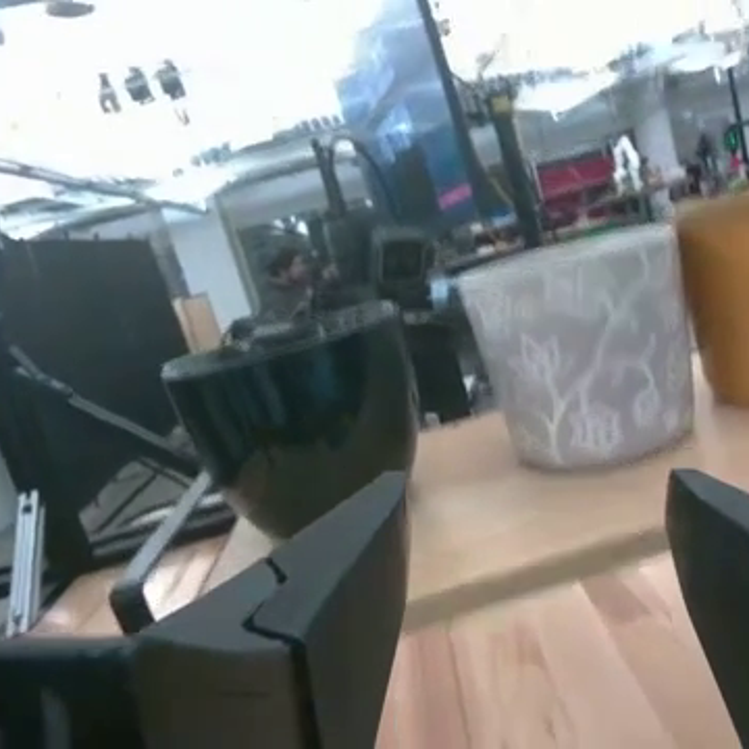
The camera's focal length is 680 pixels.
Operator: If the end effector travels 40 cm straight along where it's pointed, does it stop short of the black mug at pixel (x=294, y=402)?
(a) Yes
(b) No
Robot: b
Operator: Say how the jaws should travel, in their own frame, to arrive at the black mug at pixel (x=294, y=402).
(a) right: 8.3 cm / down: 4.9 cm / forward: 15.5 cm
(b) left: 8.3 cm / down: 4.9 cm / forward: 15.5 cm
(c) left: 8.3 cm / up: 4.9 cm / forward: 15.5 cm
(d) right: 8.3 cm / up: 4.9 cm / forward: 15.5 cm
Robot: b
